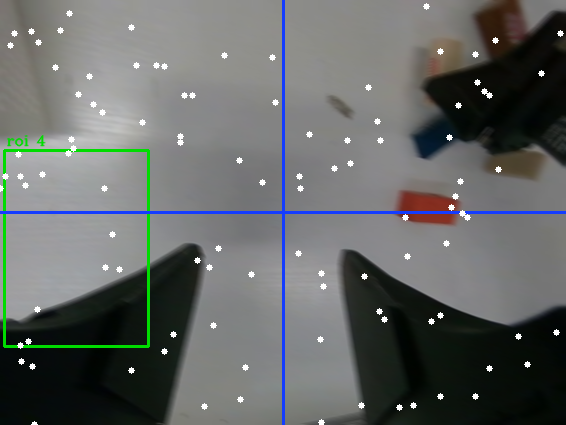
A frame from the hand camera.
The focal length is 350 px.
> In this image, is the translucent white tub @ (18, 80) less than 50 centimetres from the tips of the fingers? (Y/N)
Y
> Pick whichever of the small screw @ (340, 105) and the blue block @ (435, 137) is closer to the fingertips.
The small screw
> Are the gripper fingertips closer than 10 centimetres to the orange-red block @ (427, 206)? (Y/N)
N
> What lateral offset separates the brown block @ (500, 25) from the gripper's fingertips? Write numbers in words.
Twenty-three centimetres right
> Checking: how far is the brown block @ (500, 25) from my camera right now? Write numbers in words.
Thirty-six centimetres
